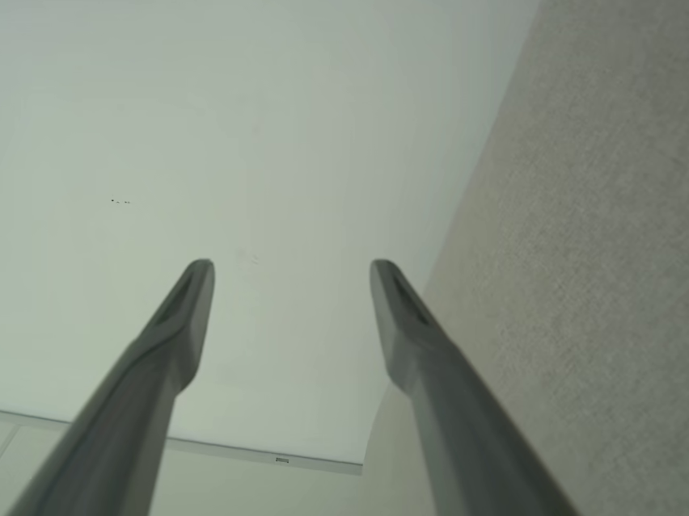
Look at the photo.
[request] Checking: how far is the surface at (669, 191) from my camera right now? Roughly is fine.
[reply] 19 centimeters
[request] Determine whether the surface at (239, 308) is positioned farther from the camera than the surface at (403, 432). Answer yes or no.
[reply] Yes
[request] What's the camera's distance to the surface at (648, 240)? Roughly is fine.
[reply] 20 centimeters
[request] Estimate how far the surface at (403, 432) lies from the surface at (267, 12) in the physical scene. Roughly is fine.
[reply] 56 centimeters
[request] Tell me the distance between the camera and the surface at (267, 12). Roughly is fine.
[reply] 50 centimeters
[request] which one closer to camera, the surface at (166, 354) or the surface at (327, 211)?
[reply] The surface at (166, 354)
